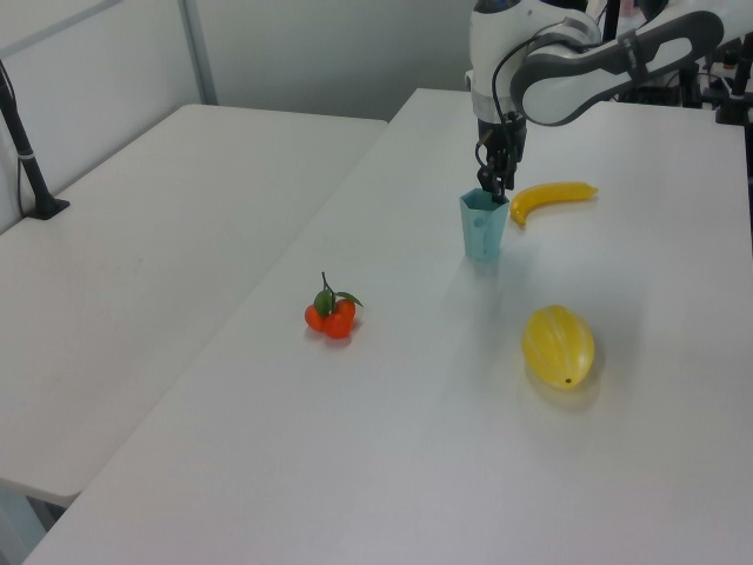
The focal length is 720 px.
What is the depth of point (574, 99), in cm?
90.9
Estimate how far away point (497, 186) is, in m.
1.159
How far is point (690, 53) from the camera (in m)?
0.845
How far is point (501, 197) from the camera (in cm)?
120.7
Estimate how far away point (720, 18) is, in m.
0.821
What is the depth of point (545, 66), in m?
0.905
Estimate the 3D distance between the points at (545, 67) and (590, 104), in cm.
7.5
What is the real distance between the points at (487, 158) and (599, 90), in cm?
26.4
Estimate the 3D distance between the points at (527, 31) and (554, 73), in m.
0.109
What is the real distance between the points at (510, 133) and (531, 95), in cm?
17.5
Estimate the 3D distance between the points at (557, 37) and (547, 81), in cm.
7.9
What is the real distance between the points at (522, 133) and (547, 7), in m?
0.202
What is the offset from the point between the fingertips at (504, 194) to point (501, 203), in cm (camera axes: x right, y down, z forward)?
-0.7, 1.6, -1.9
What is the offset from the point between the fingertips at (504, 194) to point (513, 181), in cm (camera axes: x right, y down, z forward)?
1.5, -2.1, -0.8
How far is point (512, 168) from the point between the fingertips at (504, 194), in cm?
4.9
